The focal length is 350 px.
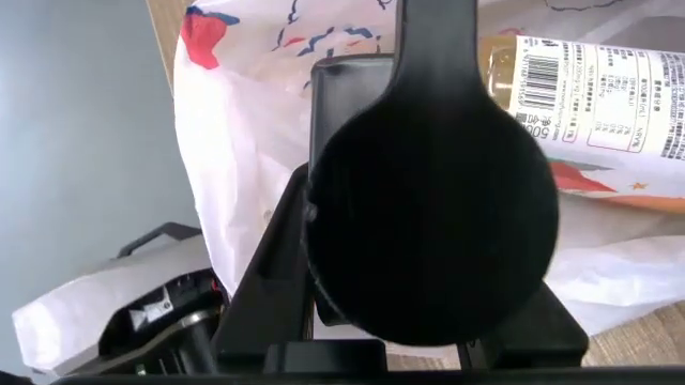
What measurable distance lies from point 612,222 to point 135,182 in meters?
1.19

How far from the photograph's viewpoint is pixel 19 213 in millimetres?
1075

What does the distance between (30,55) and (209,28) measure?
162.1 cm

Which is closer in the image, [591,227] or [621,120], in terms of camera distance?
[621,120]

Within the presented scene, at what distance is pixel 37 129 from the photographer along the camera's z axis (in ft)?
3.80

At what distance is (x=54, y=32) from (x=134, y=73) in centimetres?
41.0

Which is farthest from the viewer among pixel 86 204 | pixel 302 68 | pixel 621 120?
pixel 86 204

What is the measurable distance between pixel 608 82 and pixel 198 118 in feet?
0.54

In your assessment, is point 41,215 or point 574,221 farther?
point 41,215

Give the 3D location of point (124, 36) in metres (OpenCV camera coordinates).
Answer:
(-0.782, -0.547, 1.236)

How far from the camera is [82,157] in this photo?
1.11 metres

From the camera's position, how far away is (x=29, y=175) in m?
1.11

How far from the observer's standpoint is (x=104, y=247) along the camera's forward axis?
1.05m

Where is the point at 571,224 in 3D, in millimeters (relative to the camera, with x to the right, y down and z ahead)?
(114, 17, 173)

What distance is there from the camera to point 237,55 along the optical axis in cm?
14.4

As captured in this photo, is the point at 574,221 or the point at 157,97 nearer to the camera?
the point at 574,221

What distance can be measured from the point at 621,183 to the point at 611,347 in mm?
84

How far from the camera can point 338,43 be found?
17.2 cm

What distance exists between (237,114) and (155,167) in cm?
112.3

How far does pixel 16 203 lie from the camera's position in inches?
42.74

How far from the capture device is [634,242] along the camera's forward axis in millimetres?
154

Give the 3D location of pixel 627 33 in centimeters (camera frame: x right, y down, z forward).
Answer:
(16.8, -9.2, 20.6)

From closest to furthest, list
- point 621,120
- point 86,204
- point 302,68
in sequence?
point 621,120
point 302,68
point 86,204
